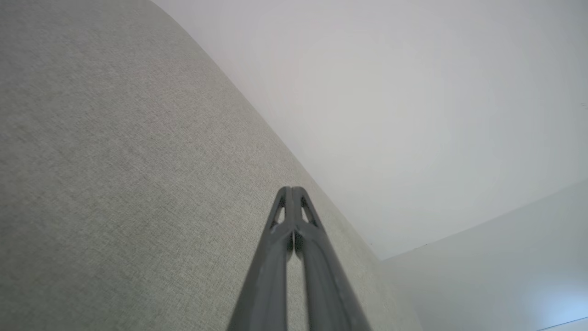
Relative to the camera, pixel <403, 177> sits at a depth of 69 centimeters.
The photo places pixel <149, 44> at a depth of 30 centimeters.
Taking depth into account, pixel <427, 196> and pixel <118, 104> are 79 centimeters apart.
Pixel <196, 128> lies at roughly 27 centimeters from the camera.
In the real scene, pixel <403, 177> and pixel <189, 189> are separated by 64 centimeters, point to point.
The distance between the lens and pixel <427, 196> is 71 centimeters.
